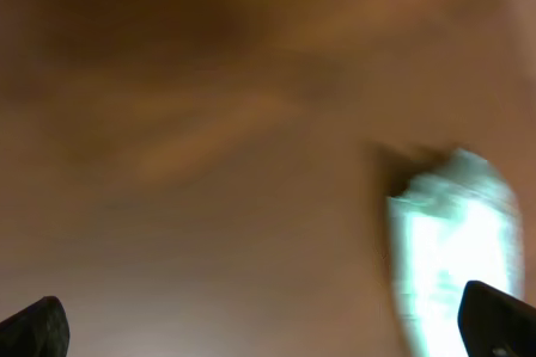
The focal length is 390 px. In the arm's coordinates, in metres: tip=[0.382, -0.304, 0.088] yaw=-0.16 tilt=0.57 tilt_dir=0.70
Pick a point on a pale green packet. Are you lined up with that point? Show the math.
Pale green packet: pixel (455, 223)
Where the gripper would land: (178, 255)
Offset right in the picture ≈ 0.161 m
Offset up in the picture ≈ 0.010 m
Picture right, in the arm's axes = (cos(yaw), sin(yaw)) = (cos(-0.16), sin(-0.16)) = (0.987, -0.159)
Picture up, in the arm's axes = (-sin(yaw), cos(yaw)) = (0.159, 0.987)
Move = offset right × picture right + offset up × picture up = 0.161 × (0.987, -0.159) + 0.010 × (0.159, 0.987) = (0.160, -0.016) m
Goal = tip + move = (0.382, -0.304) + (0.160, -0.016) = (0.542, -0.320) m
Length of the move = √(0.160² + (-0.016)²) = 0.161 m
Lined up (within 0.02 m)? 0.161 ≥ 0.02, so no
